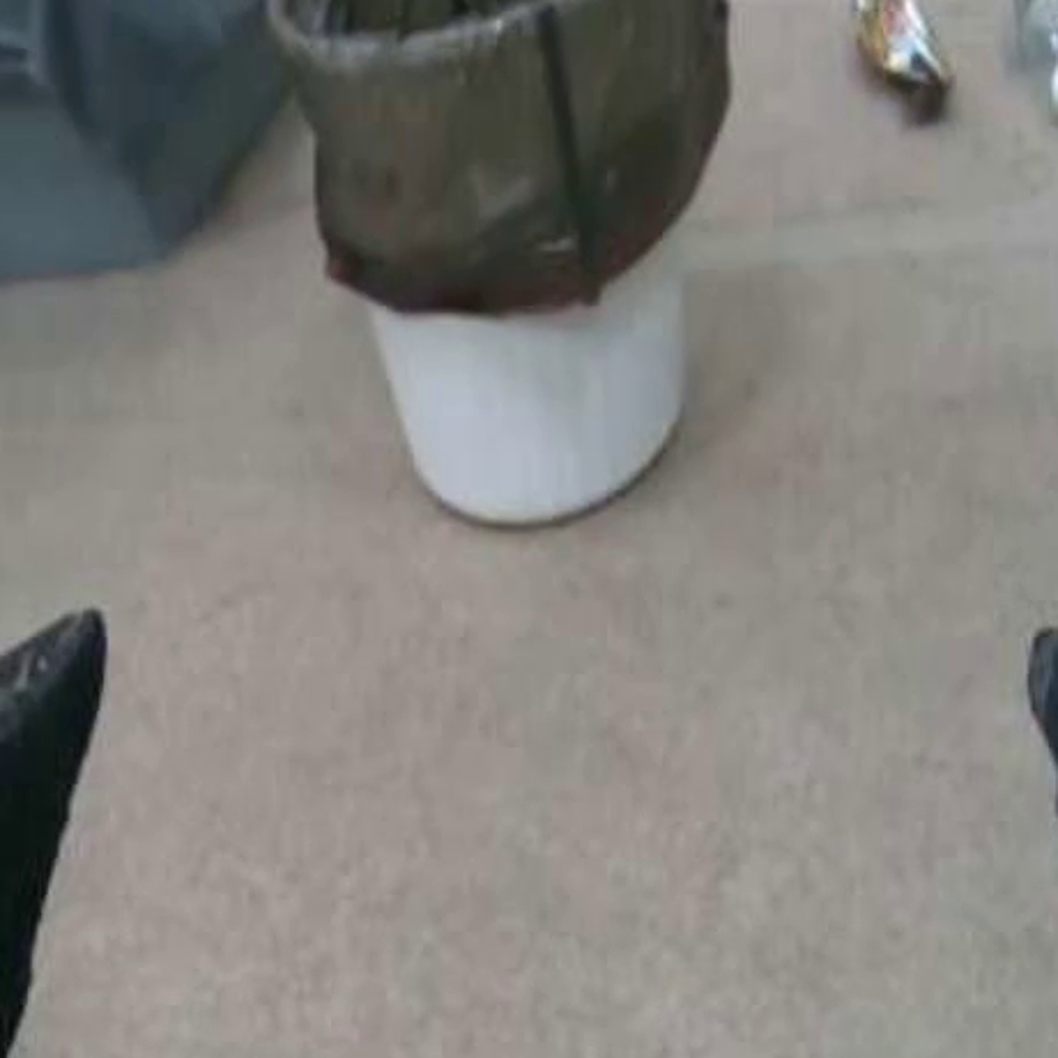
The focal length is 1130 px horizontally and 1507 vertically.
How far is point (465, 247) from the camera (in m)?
0.628
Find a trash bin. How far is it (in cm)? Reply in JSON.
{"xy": [497, 37], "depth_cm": 56.4}
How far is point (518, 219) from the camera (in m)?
0.613
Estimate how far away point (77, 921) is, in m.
0.634
